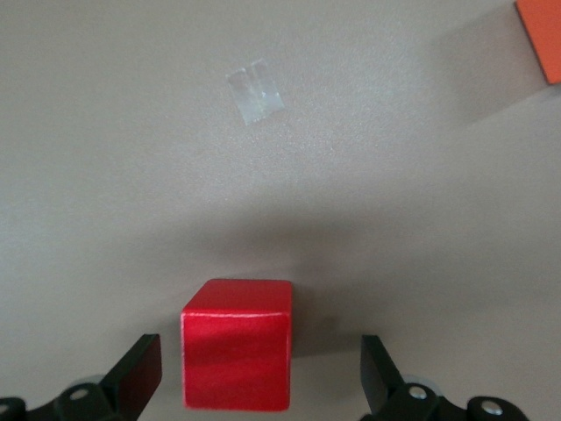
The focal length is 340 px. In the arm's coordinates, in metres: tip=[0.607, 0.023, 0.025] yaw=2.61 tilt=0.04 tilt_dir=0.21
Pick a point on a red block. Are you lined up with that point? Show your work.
Red block: at (237, 322)
Where the gripper would land: (261, 342)
Error right in the picture ≈ -0.009 m
Error up in the picture ≈ 0.018 m
Picture right, in the arm's axes = (cos(yaw), sin(yaw)) = (cos(2.61), sin(2.61)) = (-0.862, 0.507)
Picture up, in the arm's axes = (-sin(yaw), cos(yaw)) = (-0.507, -0.862)
Move = error right * picture right + error up * picture up = -0.009 * (-0.862, 0.507) + 0.018 * (-0.507, -0.862) = (-0.001, -0.020) m
Target = tip + move = (0.607, 0.023) + (-0.001, -0.020) = (0.606, 0.003) m
Length of the move = sqrt((-0.001)^2 + (-0.020)^2) = 0.02002 m
Lined up (within 0.02 m)? 0.02002 >= 0.02, so no
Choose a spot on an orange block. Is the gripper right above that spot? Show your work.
Orange block: at (540, 15)
Where the gripper would land: (261, 342)
Error right in the picture ≈ 0.141 m
Error up in the picture ≈ 0.157 m
Picture right, in the arm's axes = (cos(yaw), sin(yaw)) = (cos(2.61), sin(2.61)) = (-0.862, 0.507)
Picture up, in the arm's axes = (-sin(yaw), cos(yaw)) = (-0.507, -0.862)
Move = error right * picture right + error up * picture up = 0.141 * (-0.862, 0.507) + 0.157 * (-0.507, -0.862) = (-0.201, -0.064) m
Target = tip + move = (0.607, 0.023) + (-0.201, -0.064) = (0.406, -0.041) m
Length of the move = sqrt((-0.201)^2 + (-0.064)^2) = 0.211 m
Lined up (within 0.02 m)? 0.211 >= 0.02, so no
